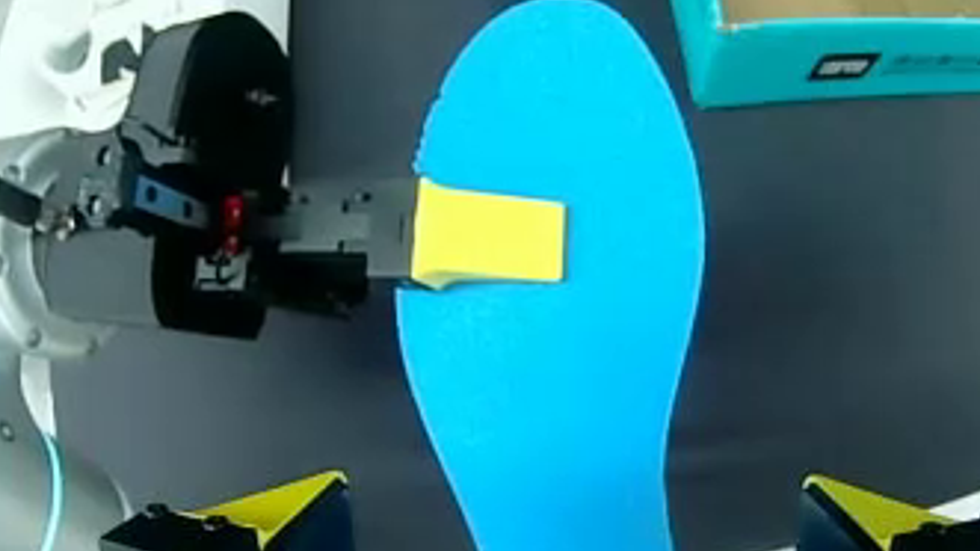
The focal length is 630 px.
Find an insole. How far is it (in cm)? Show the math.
Position in the image: (546, 383)
Opposite edges: (407, 368), (679, 377)
Apparent span = sqrt((679 - 407)^2 + (377 - 368)^2) = 272 px
Real span ≈ 7.5 cm
Depth = focal length * real span / apparent span = 630 * 7.5 / 272 = 17.4 cm
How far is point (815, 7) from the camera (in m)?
0.563
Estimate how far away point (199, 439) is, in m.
0.554
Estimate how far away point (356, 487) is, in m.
0.539
